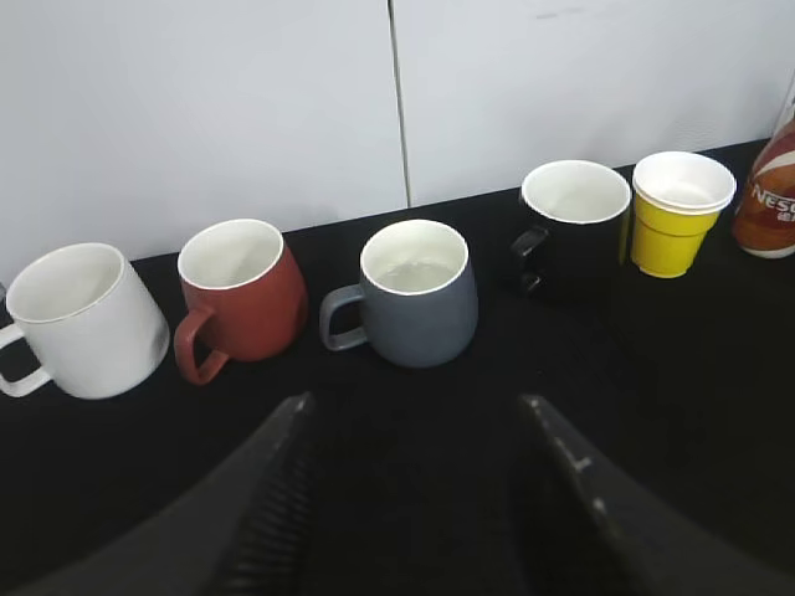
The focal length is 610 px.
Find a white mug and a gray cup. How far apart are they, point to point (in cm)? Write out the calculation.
White mug: pixel (81, 317), depth: about 42.7 cm
Gray cup: pixel (416, 304), depth: about 41.8 cm
Offset in the image plane: about 23.2 cm
Depth offset = 42.7 - 41.8 = 0.9 cm
Straight-line distance = sqrt(offset in the image plane^2 + depth offset^2) = sqrt(23.2^2 + 0.9^2) = 23.2 cm
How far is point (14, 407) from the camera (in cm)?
47.3
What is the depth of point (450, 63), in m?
0.537
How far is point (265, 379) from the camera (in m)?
0.471
